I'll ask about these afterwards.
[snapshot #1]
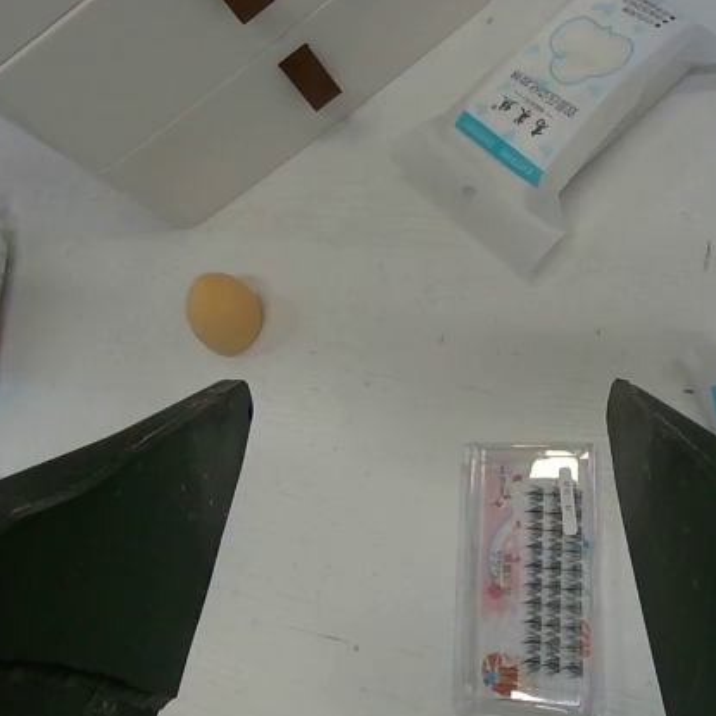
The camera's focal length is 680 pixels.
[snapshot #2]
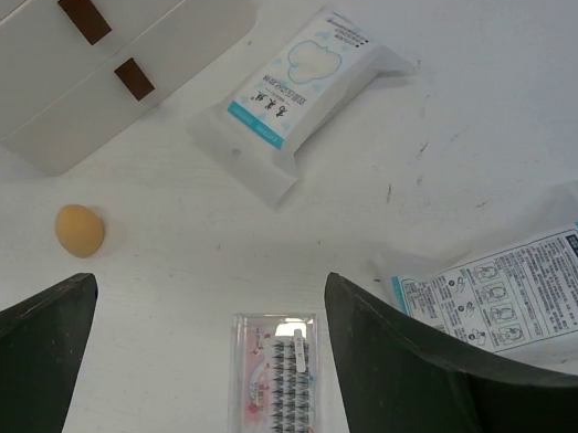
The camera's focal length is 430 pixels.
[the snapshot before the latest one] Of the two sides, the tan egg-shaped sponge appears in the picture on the left.
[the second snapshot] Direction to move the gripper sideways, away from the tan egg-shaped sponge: right.
